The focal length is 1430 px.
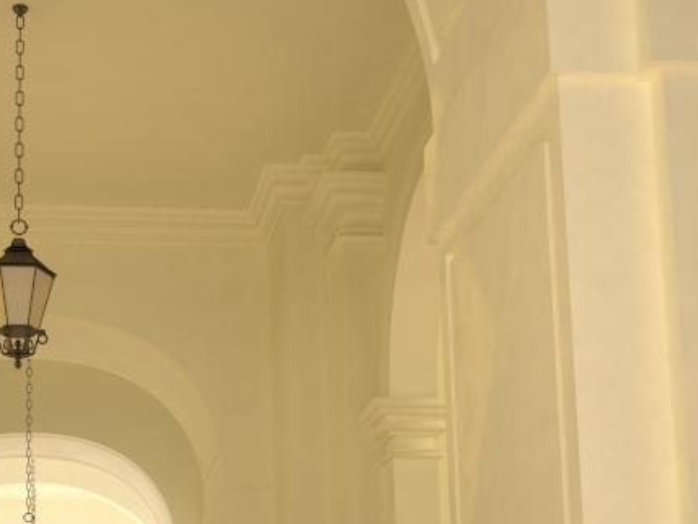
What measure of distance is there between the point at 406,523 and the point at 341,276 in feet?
7.26

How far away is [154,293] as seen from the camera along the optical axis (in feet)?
43.7

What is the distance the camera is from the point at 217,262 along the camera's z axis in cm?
1356

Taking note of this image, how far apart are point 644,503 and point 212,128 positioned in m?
8.00

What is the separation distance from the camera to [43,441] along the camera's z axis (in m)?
17.5

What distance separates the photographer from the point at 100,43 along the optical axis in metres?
10.6

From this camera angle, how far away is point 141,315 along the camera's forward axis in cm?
1322

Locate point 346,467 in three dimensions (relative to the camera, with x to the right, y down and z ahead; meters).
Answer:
(0.00, 1.62, 11.46)

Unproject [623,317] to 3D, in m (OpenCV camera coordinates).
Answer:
(0.85, 0.18, 4.65)

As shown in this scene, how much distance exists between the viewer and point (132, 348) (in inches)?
531

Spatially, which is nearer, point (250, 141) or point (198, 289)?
point (250, 141)

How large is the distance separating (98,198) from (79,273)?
0.71 meters

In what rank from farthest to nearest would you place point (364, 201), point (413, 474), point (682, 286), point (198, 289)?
1. point (198, 289)
2. point (364, 201)
3. point (413, 474)
4. point (682, 286)

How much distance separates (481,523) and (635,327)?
110 cm

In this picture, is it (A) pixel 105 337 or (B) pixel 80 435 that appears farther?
(B) pixel 80 435

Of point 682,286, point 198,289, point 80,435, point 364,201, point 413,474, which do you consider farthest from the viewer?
point 80,435

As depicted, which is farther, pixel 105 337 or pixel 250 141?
pixel 105 337

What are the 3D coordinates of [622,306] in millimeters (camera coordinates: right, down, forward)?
(843, 149, 4660)

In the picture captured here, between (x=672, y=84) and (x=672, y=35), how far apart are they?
0.15 metres

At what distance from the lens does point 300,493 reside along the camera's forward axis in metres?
11.9

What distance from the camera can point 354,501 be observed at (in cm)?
1119

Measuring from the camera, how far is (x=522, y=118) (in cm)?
515

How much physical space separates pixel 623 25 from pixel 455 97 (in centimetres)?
105
